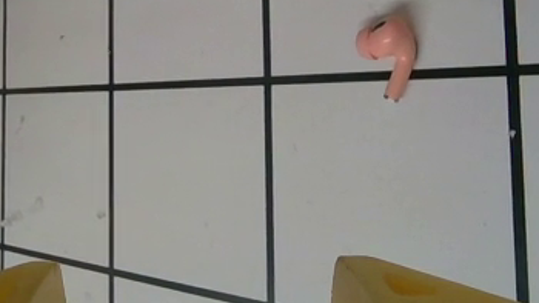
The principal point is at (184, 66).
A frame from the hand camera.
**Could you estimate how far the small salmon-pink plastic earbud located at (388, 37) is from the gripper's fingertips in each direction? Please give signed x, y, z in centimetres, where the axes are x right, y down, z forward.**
[7.5, -4.5, 13.5]

